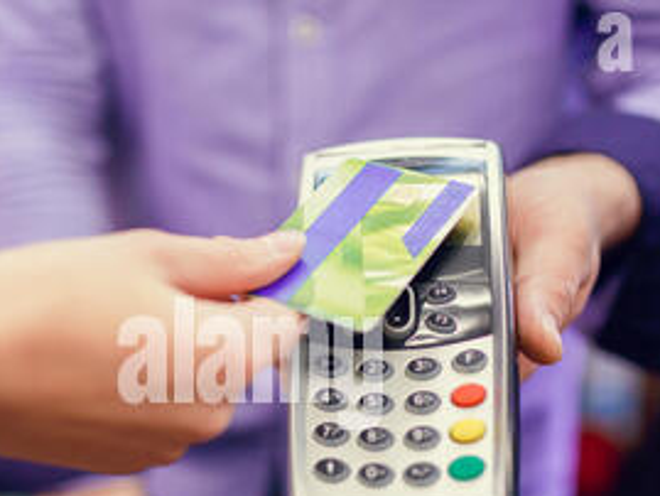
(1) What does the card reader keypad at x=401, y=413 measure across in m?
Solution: 0.070 m
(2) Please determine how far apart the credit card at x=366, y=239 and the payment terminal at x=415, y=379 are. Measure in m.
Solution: 0.057 m
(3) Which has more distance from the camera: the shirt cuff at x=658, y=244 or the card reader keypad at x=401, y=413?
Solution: the shirt cuff
